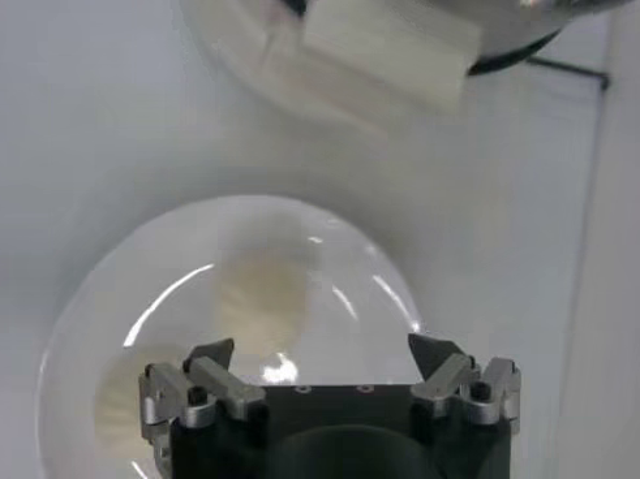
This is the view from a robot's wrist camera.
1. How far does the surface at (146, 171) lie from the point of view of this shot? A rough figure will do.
I'd say 34 cm.
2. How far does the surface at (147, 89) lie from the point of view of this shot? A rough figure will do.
I'd say 34 cm.
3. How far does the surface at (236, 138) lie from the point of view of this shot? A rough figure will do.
I'd say 36 cm.
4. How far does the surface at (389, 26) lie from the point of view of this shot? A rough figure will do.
I'd say 19 cm.
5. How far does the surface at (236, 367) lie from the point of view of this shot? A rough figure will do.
I'd say 35 cm.
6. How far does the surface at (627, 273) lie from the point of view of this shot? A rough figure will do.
I'd say 45 cm.
